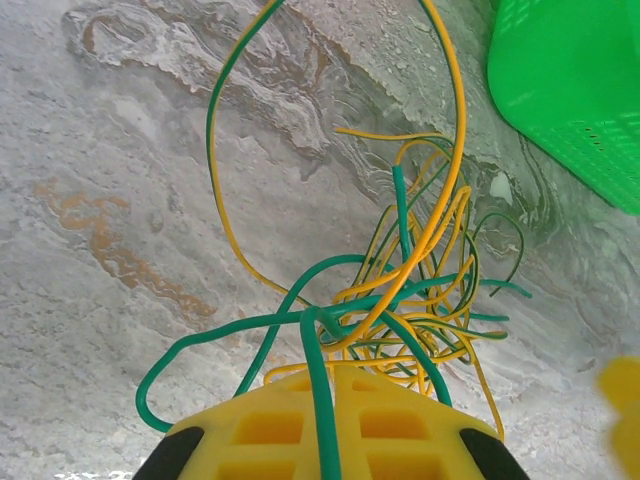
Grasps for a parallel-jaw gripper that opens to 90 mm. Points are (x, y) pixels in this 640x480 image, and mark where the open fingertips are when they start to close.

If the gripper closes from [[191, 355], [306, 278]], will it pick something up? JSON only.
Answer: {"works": true}

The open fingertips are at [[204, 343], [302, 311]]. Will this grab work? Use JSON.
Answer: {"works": true}

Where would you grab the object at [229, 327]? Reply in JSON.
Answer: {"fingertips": [[213, 262], [268, 376]]}

